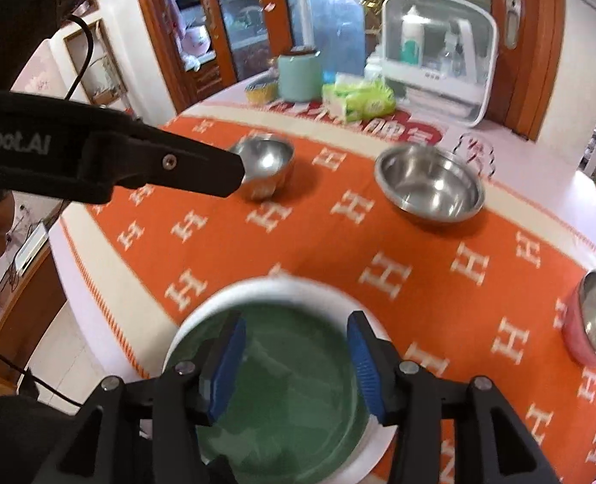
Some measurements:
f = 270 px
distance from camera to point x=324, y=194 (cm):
37.8
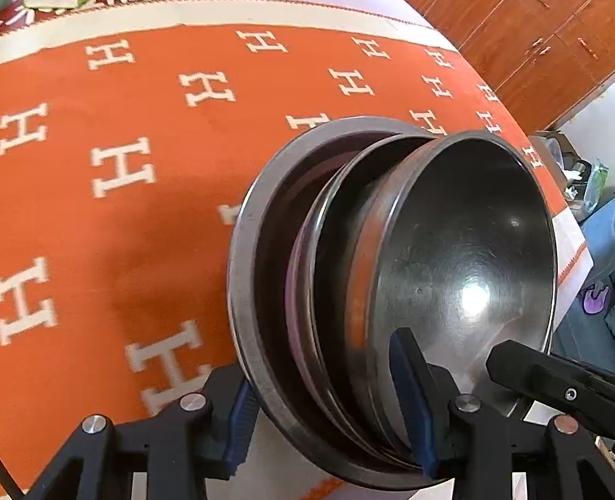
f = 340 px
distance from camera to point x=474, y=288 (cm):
13.8
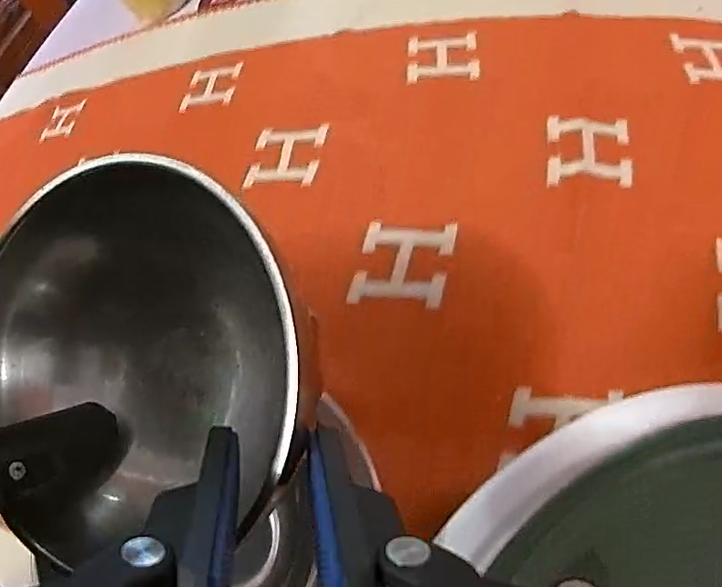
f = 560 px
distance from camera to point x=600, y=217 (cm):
25.1
